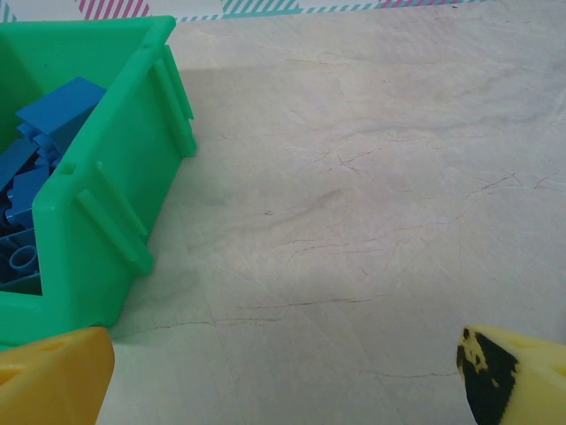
The spot at [173, 212] has a depth from the camera of 21.0 cm.
Measured from the camera, the spot at [198, 173] is 22.9 cm away.
The direct distance between the spot at [173, 212] and the spot at [501, 100] works out to 23.8 cm.
Looking through the camera, the spot at [351, 77] is about 27.9 cm away.
